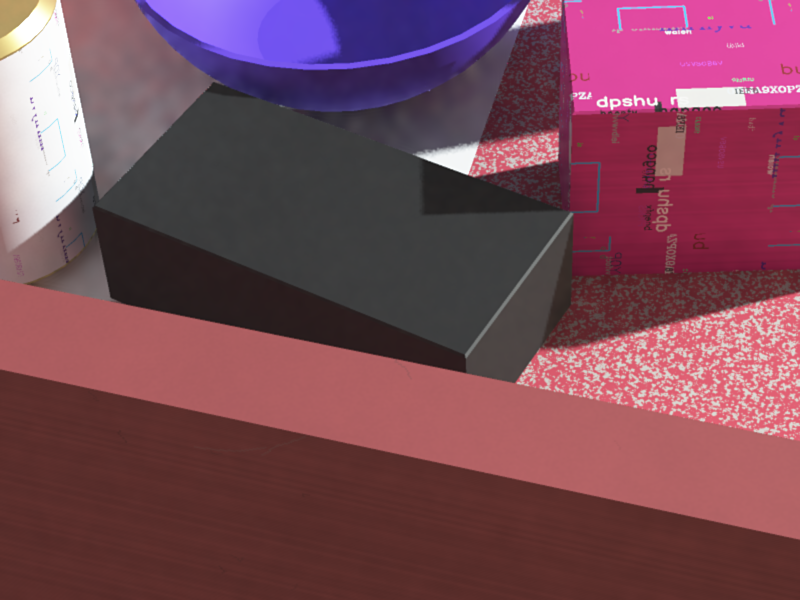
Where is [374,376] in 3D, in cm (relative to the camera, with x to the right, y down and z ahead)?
(-0.4, 1.3, 35.4)

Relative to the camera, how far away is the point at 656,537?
33.8 centimetres

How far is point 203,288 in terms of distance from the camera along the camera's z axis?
0.714 meters

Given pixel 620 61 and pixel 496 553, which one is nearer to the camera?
pixel 496 553

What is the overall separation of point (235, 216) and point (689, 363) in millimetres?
165

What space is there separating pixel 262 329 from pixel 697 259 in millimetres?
159

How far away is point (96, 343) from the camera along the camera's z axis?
0.362 metres

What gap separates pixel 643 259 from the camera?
74.2cm

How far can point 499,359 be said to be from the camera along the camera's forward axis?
691 millimetres

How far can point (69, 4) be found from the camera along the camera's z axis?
870 millimetres

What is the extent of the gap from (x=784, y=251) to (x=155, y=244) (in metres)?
0.223

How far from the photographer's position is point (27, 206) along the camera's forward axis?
72.7 centimetres

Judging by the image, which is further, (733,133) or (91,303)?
(733,133)

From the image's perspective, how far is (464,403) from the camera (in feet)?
1.146

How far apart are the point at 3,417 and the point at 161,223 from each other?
13.52 inches

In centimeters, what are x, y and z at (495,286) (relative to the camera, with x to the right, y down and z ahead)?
(3.1, -0.4, 68.2)

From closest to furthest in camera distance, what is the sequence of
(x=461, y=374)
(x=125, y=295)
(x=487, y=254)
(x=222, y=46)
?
(x=461, y=374) < (x=487, y=254) < (x=125, y=295) < (x=222, y=46)

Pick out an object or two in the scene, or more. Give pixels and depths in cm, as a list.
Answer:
- box [334,241]: 70.0 cm
